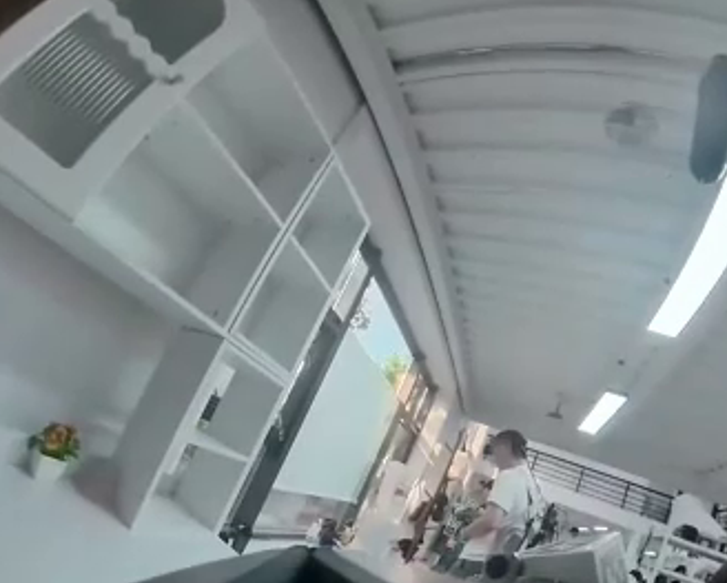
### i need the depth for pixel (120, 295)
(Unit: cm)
~76.6 cm

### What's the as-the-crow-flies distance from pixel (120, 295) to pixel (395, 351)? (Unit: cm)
~270.6 cm

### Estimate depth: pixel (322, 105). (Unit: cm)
~149.8 cm

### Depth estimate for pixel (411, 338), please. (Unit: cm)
~347.9 cm

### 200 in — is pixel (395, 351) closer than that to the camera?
yes

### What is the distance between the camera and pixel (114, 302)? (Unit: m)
~0.751 m

